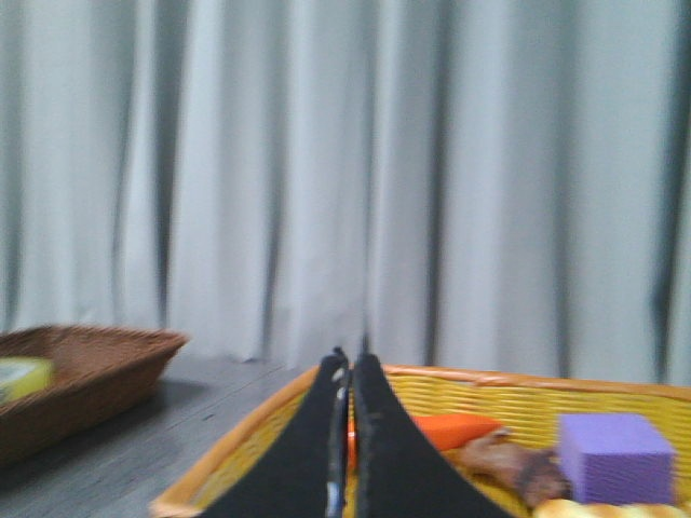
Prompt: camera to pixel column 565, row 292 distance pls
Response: ~0.633 m

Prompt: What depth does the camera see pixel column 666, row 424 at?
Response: ~0.434 m

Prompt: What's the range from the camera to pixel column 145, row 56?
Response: ~0.792 m

